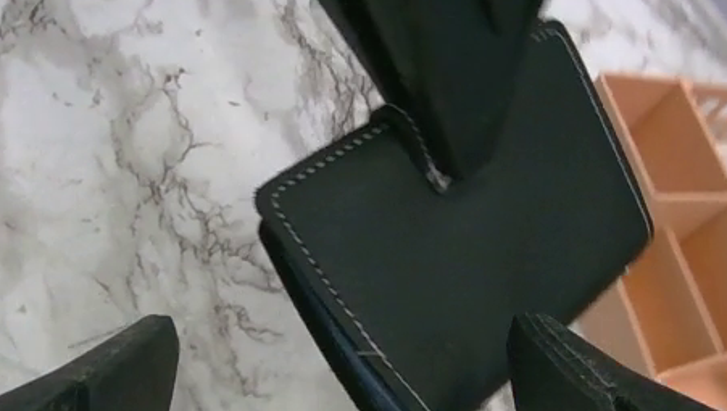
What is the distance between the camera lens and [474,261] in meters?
0.178

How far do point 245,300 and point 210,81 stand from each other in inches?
5.52

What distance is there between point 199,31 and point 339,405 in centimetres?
24.1

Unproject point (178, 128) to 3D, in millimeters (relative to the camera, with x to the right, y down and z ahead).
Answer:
(-102, -42, 389)

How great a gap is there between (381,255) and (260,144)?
0.245m

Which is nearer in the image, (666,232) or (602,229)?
(602,229)

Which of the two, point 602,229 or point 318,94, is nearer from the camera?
point 602,229

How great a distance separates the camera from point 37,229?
1.089ft

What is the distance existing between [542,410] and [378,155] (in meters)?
0.075

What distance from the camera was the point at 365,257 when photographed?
0.169 metres

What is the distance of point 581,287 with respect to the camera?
188 millimetres

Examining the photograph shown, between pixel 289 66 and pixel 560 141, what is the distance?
0.906ft

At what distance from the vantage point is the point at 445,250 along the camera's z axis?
0.176 metres

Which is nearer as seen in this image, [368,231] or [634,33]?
[368,231]

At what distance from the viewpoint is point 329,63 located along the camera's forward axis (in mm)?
453

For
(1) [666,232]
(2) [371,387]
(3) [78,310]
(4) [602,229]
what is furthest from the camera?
(1) [666,232]

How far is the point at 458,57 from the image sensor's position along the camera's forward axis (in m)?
0.159

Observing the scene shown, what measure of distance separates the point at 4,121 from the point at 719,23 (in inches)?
23.84

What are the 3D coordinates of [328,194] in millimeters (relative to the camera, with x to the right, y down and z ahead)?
(-8, -3, 168)

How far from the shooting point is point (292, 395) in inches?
12.97

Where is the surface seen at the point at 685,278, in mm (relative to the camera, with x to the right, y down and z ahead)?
(175, 39, 373)

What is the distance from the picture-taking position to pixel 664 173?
0.423 meters

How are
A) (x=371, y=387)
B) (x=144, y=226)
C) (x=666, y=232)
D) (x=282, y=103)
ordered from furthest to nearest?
(x=282, y=103), (x=666, y=232), (x=144, y=226), (x=371, y=387)
